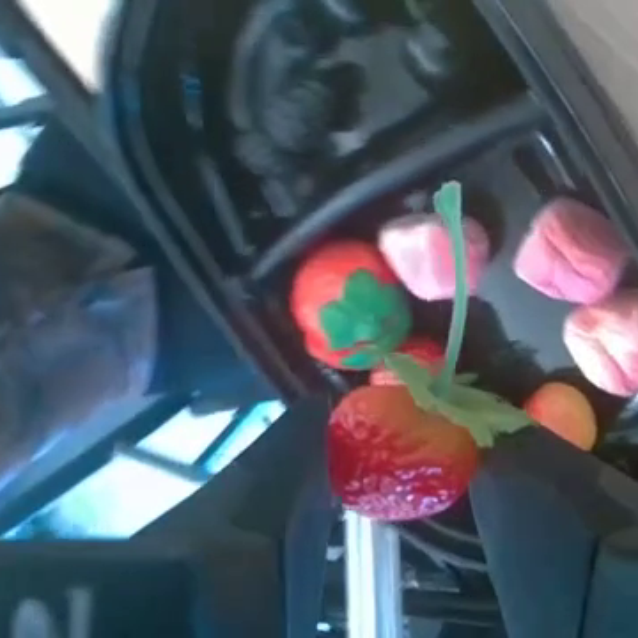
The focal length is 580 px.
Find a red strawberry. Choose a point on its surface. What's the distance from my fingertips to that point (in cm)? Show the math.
Where the fingertips would meet: pixel (410, 416), depth ≈ 10.9 cm
Red strawberry: pixel (401, 452), depth ≈ 8.9 cm
Forward = object depth - fingertip depth = 8.9 - 10.9 = -2.0 cm
Right of the fingertips ≈ -0.3 cm
Down from the fingertips ≈ 0.2 cm
Distance = sqrt(forward^2 + right^2 + down^2) = sqrt((-2.0)^2 + (-0.3)^2 + 0.2^2) = 2.0 cm
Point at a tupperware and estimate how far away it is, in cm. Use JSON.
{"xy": [303, 112], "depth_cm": 18.0}
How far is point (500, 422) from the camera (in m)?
0.09
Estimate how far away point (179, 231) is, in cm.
21.1
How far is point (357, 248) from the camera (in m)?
0.19
